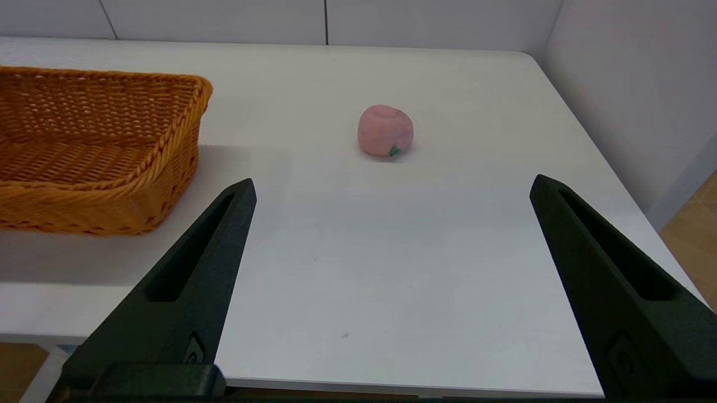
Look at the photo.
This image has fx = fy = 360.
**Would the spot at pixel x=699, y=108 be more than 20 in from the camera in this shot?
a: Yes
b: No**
b

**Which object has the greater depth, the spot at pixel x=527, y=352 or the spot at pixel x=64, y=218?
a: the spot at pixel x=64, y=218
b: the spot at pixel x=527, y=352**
a

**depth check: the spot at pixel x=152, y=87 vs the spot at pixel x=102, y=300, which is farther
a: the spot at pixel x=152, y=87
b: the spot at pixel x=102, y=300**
a

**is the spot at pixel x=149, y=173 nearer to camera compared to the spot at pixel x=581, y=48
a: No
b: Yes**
b

